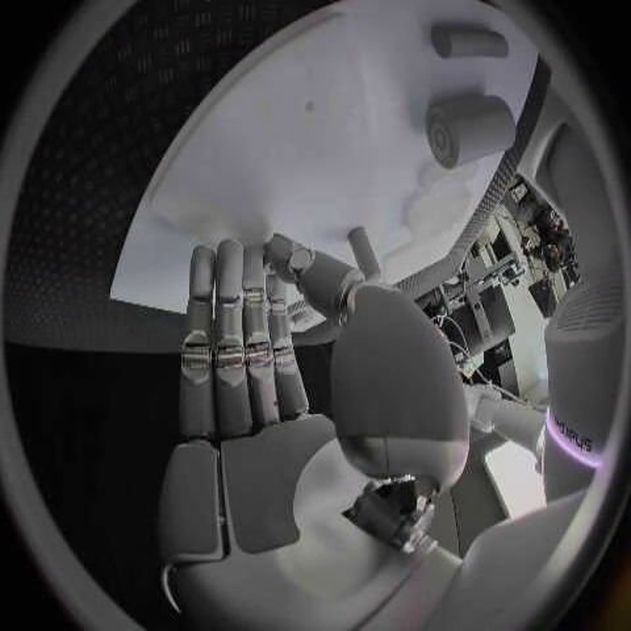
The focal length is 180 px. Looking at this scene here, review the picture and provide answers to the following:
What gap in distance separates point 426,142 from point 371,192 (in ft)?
0.17

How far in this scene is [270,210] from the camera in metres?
0.10

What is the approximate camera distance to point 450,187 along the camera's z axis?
0.13 m

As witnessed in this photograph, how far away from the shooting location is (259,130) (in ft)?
0.20

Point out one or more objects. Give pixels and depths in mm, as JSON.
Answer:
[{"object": "board", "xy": [329, 143], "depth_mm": 76}]

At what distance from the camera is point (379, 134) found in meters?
0.08

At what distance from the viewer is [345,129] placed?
72mm

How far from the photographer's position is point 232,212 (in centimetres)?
9.1

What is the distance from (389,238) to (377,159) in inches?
4.27

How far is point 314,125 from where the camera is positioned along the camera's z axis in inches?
2.62

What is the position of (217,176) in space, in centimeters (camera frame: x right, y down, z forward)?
(-4.6, -5.5, 7.0)

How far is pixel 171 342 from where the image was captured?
22.7 cm

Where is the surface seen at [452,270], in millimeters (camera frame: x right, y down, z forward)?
(479, -120, 474)

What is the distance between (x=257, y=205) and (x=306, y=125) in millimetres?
46

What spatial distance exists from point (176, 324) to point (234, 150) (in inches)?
7.87

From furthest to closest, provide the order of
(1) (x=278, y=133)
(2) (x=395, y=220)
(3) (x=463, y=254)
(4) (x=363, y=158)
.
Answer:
(3) (x=463, y=254), (2) (x=395, y=220), (4) (x=363, y=158), (1) (x=278, y=133)

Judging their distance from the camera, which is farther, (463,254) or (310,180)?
(463,254)

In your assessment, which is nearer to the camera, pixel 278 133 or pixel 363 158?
pixel 278 133
